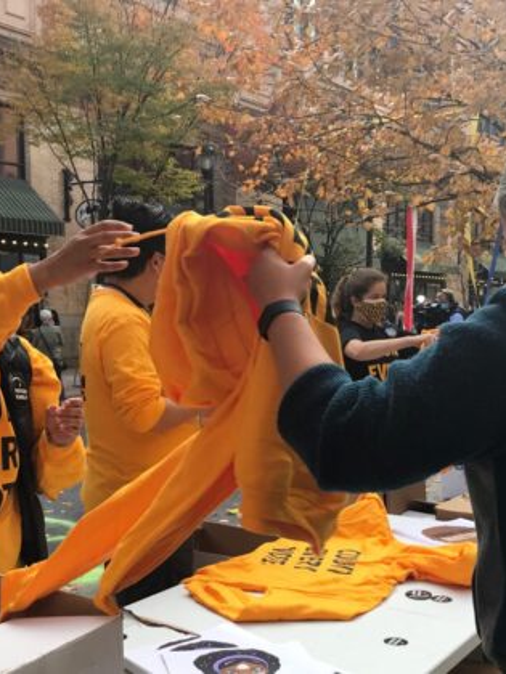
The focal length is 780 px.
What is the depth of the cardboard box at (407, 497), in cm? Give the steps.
Edge pixels: (385, 504), (426, 492)
Real span ~ 20.2 cm
Span in the image = sqrt((426 - 385)**2 + (504 - 492)**2) = 43 px
Distance from the camera = focal length * real span / span in the image = 780 * 20.2 / 43 = 366.4 cm
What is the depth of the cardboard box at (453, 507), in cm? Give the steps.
Edge pixels: (434, 510), (472, 506)
Real span ~ 16.0 cm
Span in the image = sqrt((472 - 434)**2 + (510 - 506)**2) = 38 px
Distance from the camera = focal length * real span / span in the image = 780 * 16.0 / 38 = 328.4 cm
